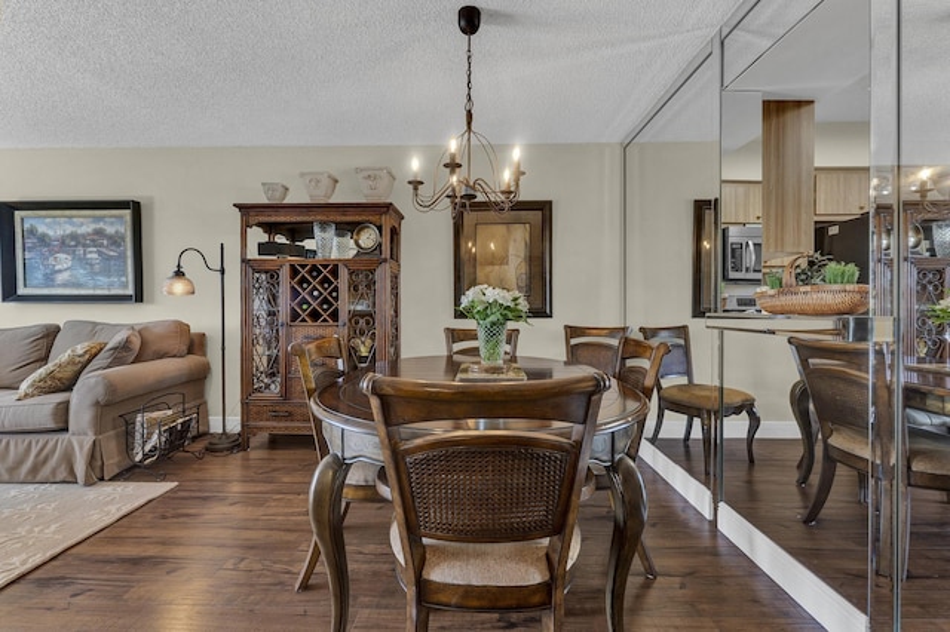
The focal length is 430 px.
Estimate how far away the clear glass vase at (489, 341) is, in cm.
188.8
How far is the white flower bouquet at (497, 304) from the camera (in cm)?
182.8
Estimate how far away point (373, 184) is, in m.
3.189
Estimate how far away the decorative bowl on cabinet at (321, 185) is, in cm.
319.9
